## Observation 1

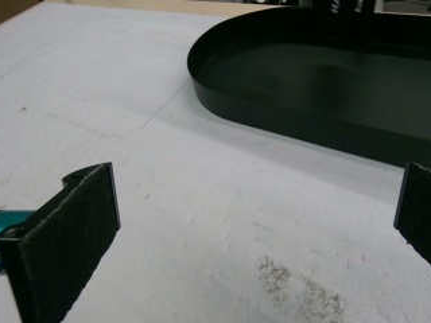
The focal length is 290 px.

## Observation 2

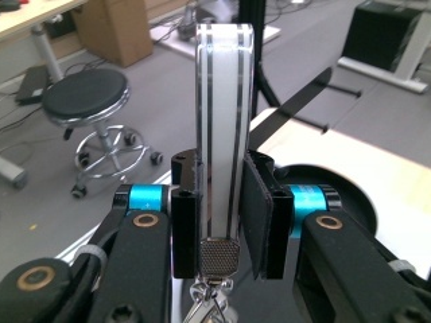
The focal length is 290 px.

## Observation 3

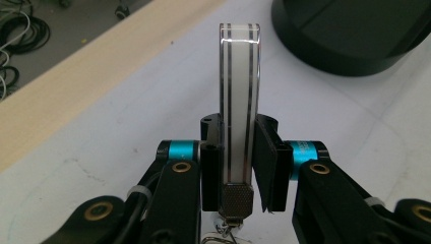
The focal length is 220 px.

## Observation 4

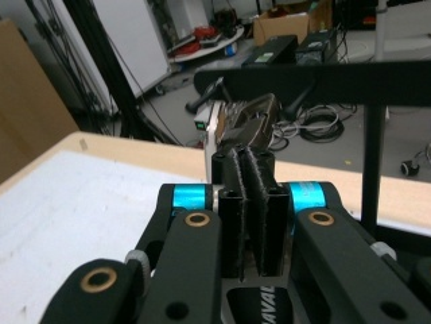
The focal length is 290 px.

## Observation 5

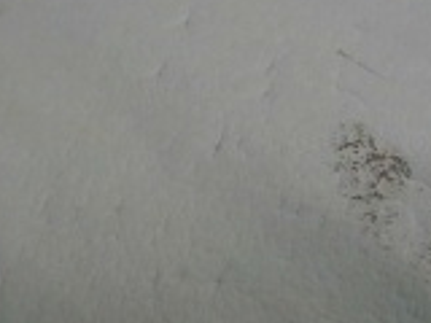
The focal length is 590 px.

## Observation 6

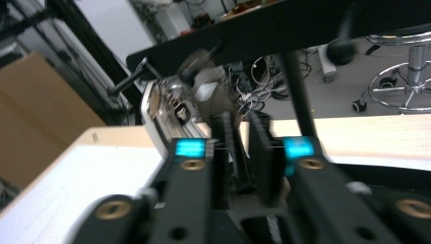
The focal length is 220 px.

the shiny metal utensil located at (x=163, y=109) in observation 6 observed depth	17 cm
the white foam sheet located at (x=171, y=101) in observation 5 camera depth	15 cm
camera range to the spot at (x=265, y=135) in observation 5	14 cm
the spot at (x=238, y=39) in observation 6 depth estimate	13 cm
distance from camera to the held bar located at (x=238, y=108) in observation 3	9 cm
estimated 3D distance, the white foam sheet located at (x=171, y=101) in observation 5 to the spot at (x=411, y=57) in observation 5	6 cm
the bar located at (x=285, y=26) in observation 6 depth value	11 cm
